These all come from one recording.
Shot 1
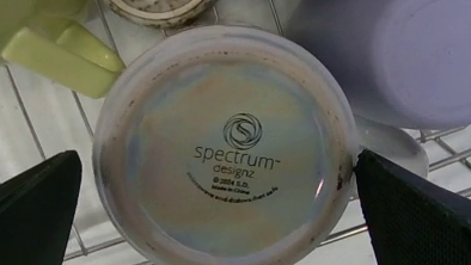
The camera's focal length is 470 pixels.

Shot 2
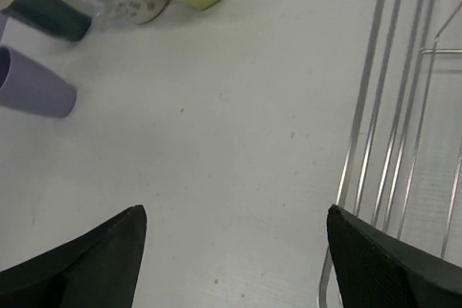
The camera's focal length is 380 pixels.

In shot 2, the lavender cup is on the left.
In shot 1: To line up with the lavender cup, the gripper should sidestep right.
